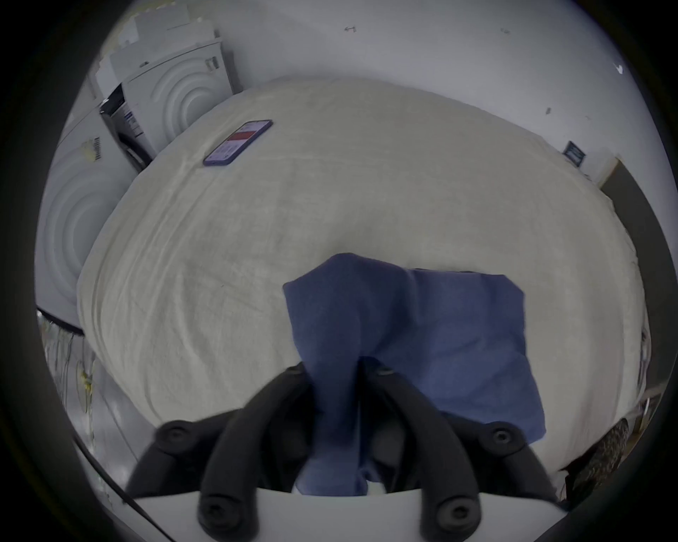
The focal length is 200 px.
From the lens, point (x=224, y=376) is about 15 centimetres away.
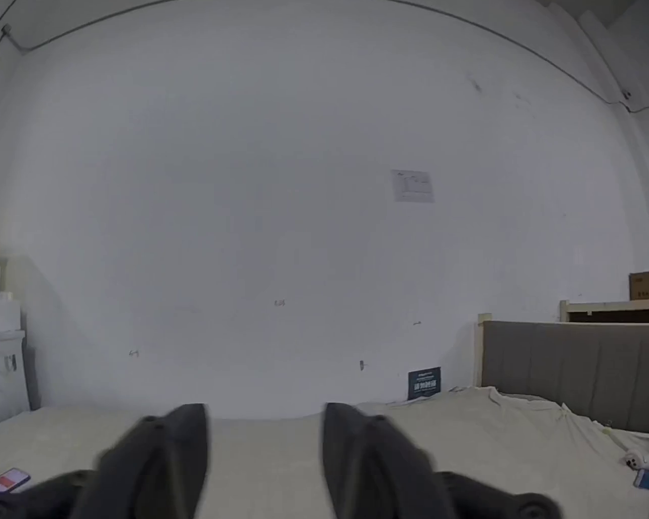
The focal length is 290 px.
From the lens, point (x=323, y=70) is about 138 centimetres away.
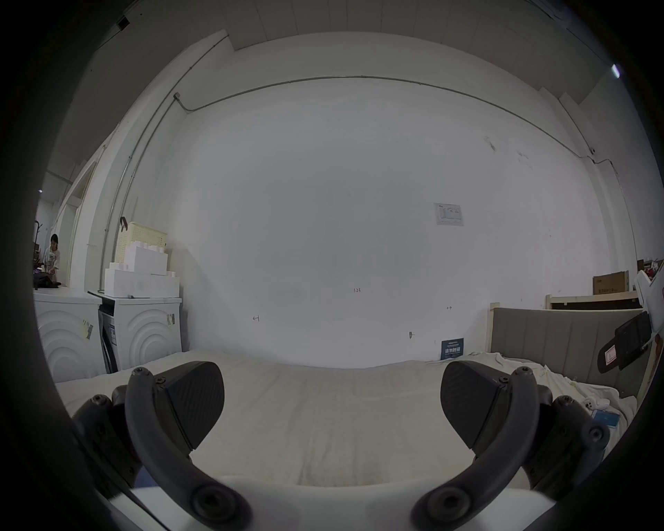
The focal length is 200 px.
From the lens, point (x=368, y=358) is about 110 centimetres away.
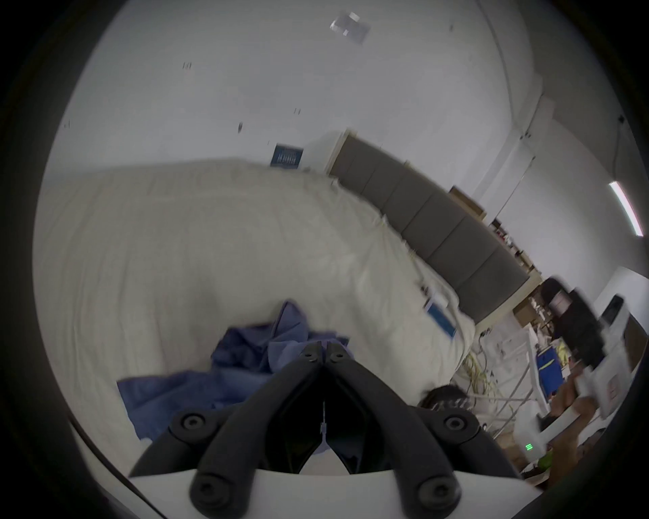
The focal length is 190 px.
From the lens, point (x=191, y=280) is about 31 centimetres away.
